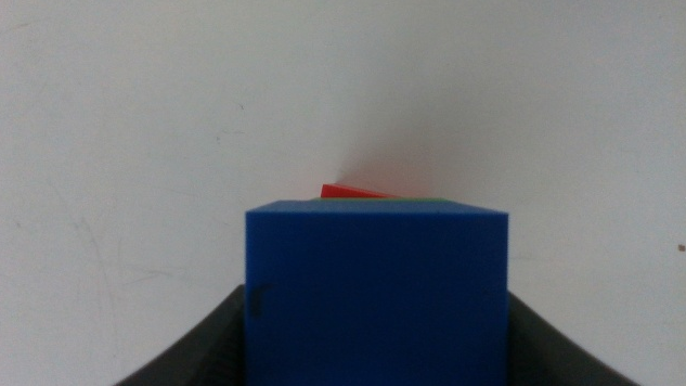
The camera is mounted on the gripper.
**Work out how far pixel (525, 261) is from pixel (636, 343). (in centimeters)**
6.4

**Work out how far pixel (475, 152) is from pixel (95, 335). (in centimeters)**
20.8

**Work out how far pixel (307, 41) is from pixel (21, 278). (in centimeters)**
18.5

